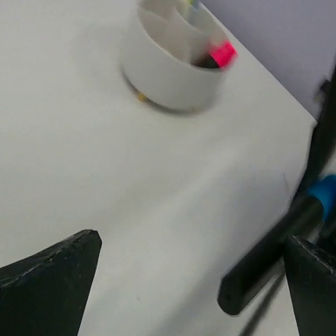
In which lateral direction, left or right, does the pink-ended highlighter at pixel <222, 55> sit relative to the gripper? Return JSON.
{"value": "right"}
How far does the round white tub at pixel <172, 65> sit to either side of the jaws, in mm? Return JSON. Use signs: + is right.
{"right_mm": -34}
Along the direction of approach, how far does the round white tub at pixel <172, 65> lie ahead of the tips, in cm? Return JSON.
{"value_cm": 32}
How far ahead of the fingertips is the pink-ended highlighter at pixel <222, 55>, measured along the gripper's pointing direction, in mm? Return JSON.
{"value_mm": 375}
